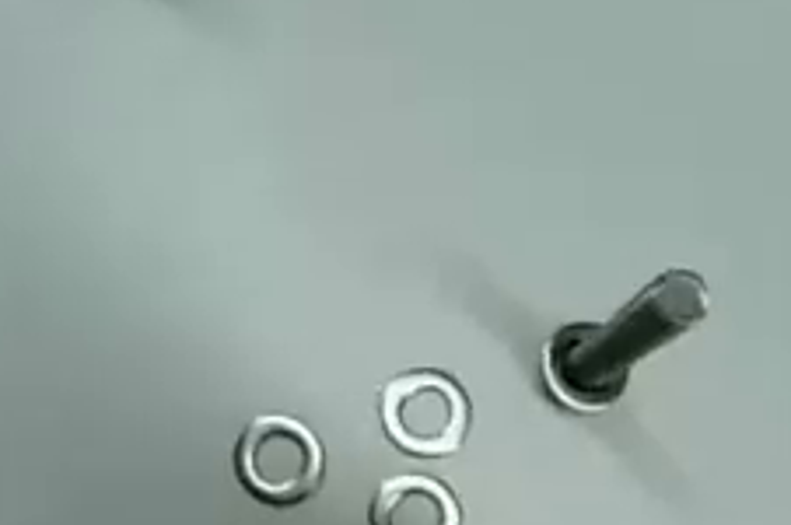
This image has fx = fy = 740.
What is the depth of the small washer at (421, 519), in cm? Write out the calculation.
Actual size ≈ 1.9 cm
Edges: (372, 519), (460, 519)
Size in the image = 460 − 372 = 88 px
Depth = focal length × actual size / size in the image = 740 × 1.9 / 88 = 16.0 cm
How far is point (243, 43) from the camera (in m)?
0.186
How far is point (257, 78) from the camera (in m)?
0.183
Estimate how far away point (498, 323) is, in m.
0.166
